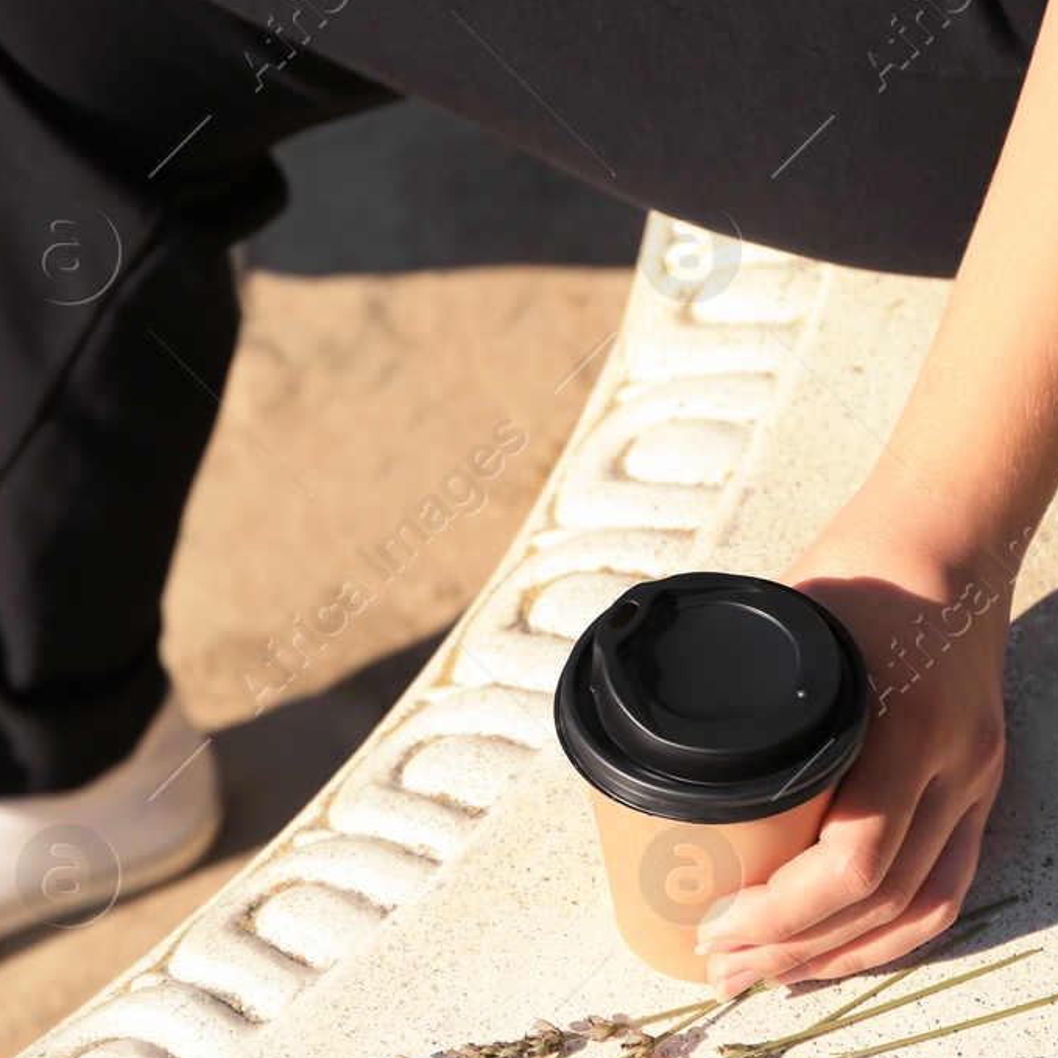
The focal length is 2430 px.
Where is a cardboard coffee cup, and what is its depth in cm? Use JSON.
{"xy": [708, 742], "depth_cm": 56.5}
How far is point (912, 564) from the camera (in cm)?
60.9
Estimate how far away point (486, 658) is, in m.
0.725
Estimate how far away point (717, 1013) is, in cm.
62.5
